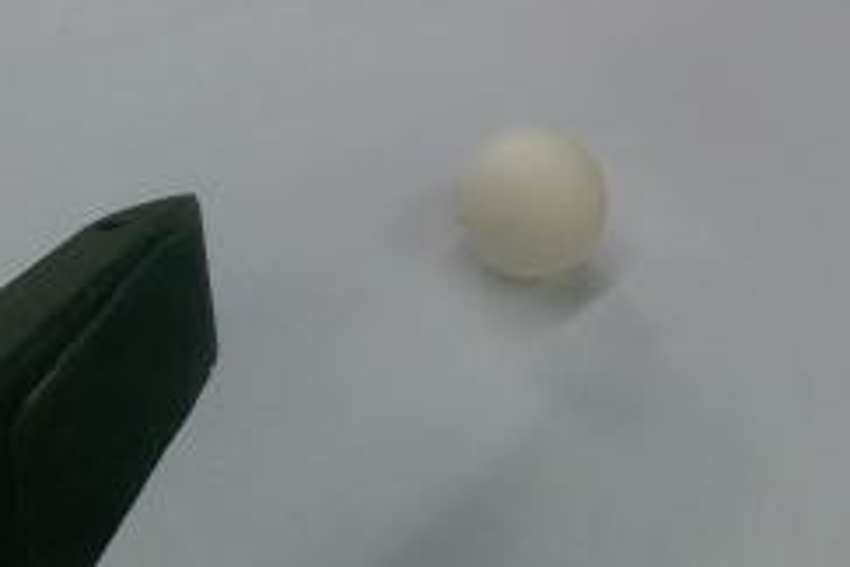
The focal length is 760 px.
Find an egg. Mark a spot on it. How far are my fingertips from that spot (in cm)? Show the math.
Where the fingertips would meet: pixel (554, 225), depth ≈ 11.4 cm
Egg: pixel (536, 208), depth ≈ 18.7 cm
Forward = object depth - fingertip depth = 18.7 - 11.4 = 7.3 cm
Right of the fingertips ≈ 0.2 cm
Down from the fingertips ≈ 0.1 cm
Straight-line distance = sqrt(forward^2 + right^2 + down^2) = sqrt(7.3^2 + 0.2^2 + 0.1^2) = 7.3 cm
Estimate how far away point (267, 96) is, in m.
0.26
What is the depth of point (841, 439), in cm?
18.2
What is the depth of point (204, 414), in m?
0.17
